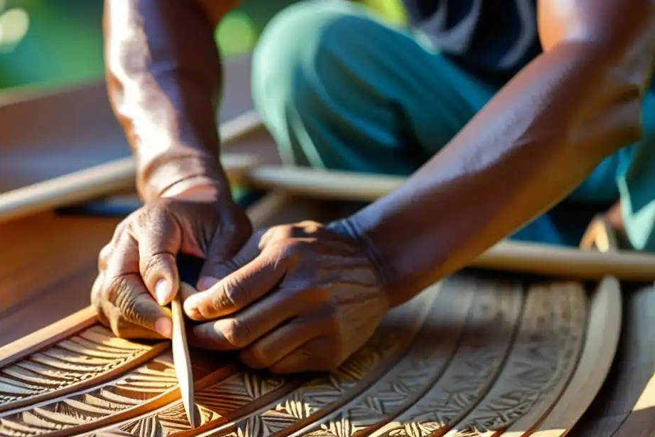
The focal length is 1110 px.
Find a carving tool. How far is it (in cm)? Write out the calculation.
Location: (180, 339)
Endpoints: (184, 254), (191, 425)
Span in pixels = √((191 − 184)² + (425 − 254)²) = 171 px
True span ≈ 15.0 cm
Depth = focal length × true span / span in pixels = 1110 × 15.0 / 171 = 97.4 cm
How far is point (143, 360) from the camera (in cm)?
102.0
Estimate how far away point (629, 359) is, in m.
1.099
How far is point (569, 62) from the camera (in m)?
1.068
